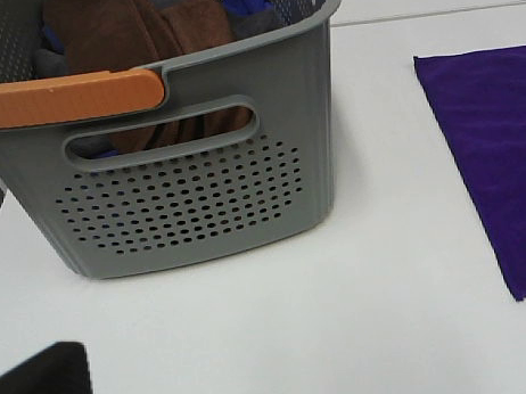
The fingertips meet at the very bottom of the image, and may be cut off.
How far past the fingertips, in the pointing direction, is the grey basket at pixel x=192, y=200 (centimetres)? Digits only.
28.8

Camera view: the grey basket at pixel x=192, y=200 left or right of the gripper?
left

